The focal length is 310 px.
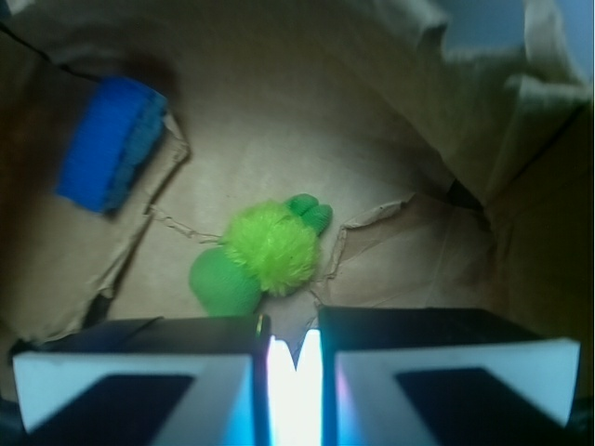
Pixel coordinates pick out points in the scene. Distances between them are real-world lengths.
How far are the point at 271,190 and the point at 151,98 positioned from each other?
0.075 m

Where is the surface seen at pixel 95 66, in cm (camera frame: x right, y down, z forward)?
(-11.1, -9.5, 17.1)

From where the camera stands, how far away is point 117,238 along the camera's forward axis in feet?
0.554

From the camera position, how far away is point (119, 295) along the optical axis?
16.7 cm

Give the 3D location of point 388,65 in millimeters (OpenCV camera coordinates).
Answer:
(36, -56, 103)

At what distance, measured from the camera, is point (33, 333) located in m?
0.164

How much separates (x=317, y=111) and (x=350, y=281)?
0.091m

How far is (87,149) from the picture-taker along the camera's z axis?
0.476 feet

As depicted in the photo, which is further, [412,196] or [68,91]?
[68,91]

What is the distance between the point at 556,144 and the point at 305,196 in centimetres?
10.8

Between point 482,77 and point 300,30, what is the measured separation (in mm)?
82

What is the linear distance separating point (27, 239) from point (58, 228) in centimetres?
2.2

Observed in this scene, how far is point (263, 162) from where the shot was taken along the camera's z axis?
17.2 cm

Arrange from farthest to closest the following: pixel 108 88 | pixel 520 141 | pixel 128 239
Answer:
1. pixel 128 239
2. pixel 108 88
3. pixel 520 141

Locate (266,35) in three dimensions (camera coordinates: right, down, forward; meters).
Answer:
(-0.007, -0.086, 0.134)

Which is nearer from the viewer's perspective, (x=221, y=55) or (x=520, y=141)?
(x=520, y=141)

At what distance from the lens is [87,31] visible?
0.471 ft

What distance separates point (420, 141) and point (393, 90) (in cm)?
5.3

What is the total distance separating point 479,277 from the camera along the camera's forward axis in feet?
0.470

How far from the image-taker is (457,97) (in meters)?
0.081

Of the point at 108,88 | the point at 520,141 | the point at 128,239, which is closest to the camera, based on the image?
the point at 520,141

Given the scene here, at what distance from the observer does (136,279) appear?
0.168 meters

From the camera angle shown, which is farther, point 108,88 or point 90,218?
point 90,218
